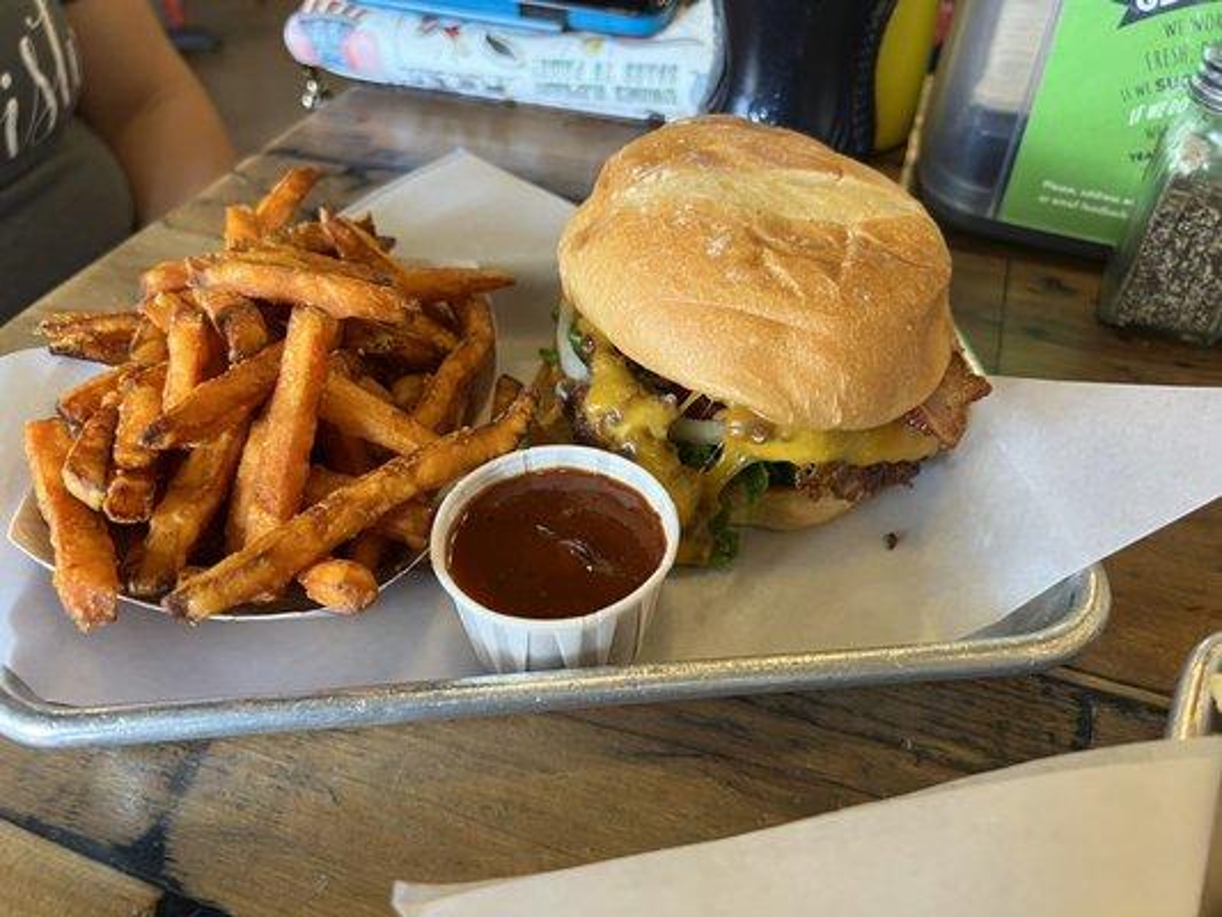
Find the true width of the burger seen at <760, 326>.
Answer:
Roughly 12.2 cm.
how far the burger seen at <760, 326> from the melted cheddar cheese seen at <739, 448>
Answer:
Looks like 3.5 cm.
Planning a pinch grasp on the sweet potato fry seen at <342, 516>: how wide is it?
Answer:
1.1 cm wide.
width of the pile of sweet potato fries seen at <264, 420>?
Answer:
Around 14.0 cm, I'd say.
